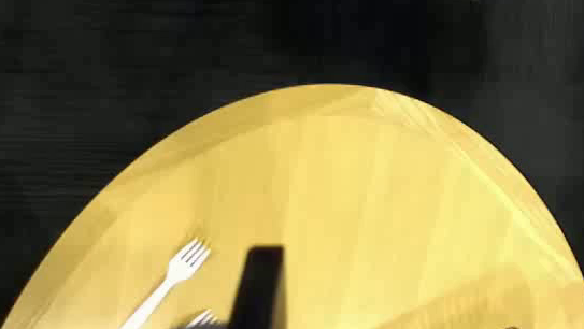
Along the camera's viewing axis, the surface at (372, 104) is 790 millimeters out.
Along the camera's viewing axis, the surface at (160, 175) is 793 millimeters out.
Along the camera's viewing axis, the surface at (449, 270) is 827 millimeters out.
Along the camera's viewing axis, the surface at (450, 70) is 1361 millimeters out.
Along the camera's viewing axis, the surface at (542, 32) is 1356 millimeters out.
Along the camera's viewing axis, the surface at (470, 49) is 1357 millimeters out.
